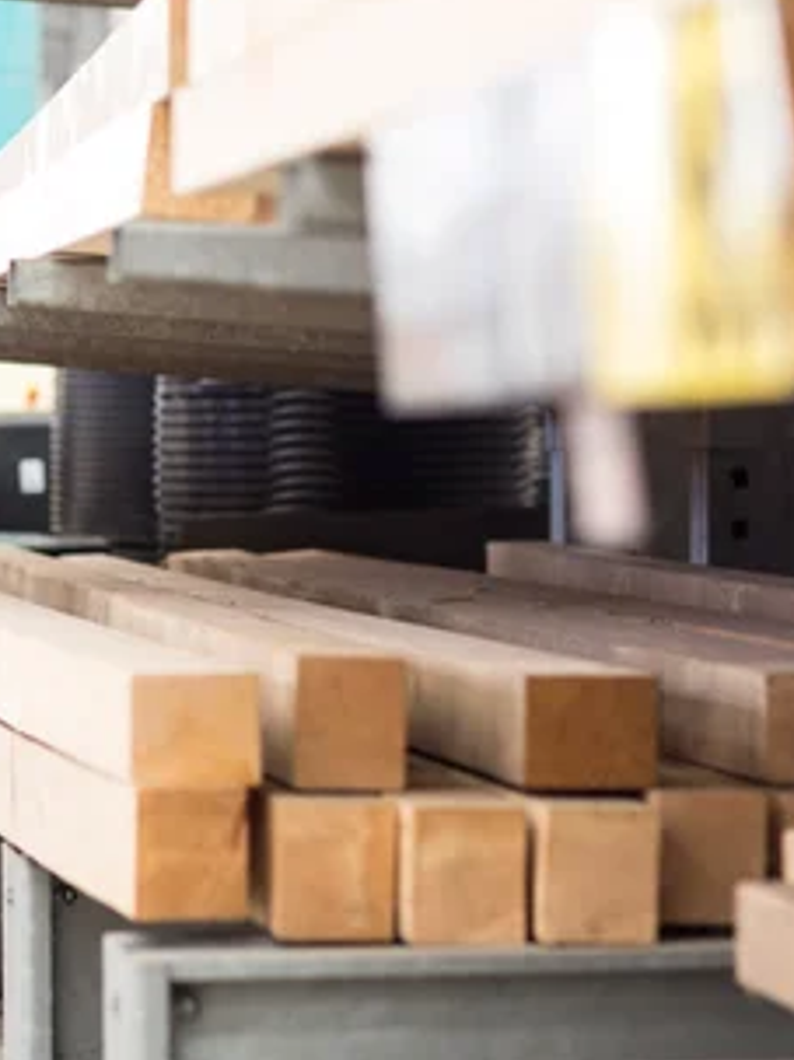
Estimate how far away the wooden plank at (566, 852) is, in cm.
294.5
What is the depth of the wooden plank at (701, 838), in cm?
301.2
